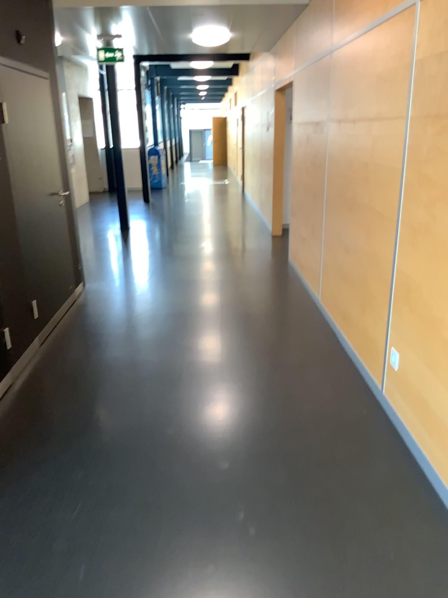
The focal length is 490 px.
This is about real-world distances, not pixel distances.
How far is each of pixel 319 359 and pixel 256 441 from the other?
3.58 feet

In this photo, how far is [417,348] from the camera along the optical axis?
2.39 m

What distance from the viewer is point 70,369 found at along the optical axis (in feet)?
11.2

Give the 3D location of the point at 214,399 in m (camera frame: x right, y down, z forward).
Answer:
(-0.05, 0.65, 2.99)

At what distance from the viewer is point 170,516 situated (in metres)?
2.08

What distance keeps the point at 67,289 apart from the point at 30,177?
4.16ft

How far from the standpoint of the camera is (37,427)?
9.00 feet

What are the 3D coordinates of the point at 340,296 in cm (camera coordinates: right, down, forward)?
(87, 3, 366)

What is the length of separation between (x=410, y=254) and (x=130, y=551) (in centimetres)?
181

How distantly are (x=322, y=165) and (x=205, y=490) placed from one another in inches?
112

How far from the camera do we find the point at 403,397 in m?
2.50

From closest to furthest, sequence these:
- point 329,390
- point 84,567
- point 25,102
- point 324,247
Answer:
point 84,567 < point 329,390 < point 25,102 < point 324,247

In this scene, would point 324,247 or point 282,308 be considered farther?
point 282,308

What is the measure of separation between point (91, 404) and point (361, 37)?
274cm

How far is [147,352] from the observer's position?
12.0ft

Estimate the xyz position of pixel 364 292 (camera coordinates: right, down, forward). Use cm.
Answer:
(88, 0, 309)

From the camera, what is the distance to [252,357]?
11.7 ft

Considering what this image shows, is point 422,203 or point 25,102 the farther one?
point 25,102

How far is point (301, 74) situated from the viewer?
4895 mm

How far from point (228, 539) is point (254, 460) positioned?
517 millimetres

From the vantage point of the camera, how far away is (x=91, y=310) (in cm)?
450

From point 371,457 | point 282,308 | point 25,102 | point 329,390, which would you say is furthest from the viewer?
point 282,308

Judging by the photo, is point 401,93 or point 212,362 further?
point 212,362
